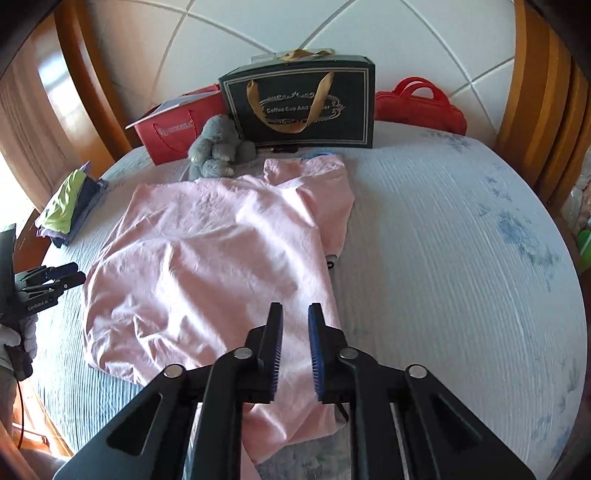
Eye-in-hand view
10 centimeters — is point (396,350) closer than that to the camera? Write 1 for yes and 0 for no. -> 0
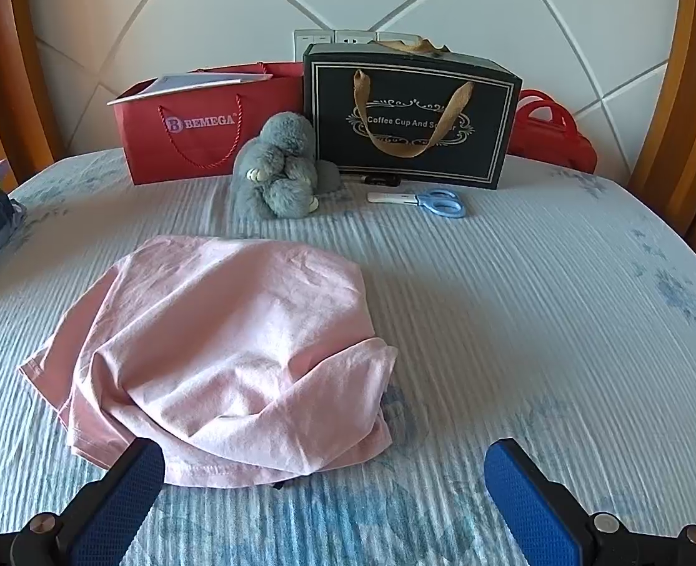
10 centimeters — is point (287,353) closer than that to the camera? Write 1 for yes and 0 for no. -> 0
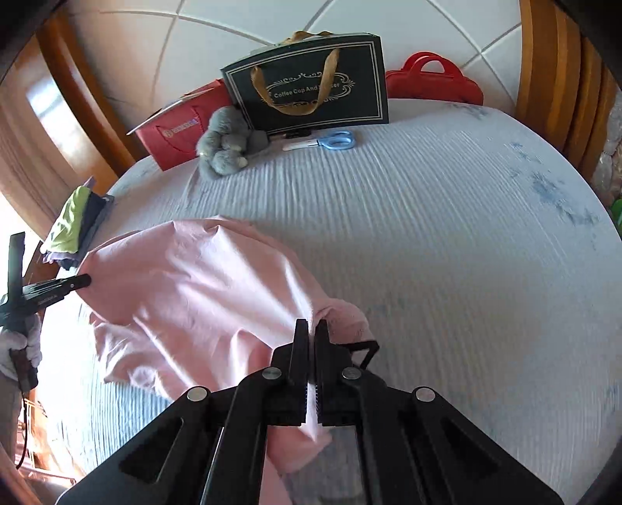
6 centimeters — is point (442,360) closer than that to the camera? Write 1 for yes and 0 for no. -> 0
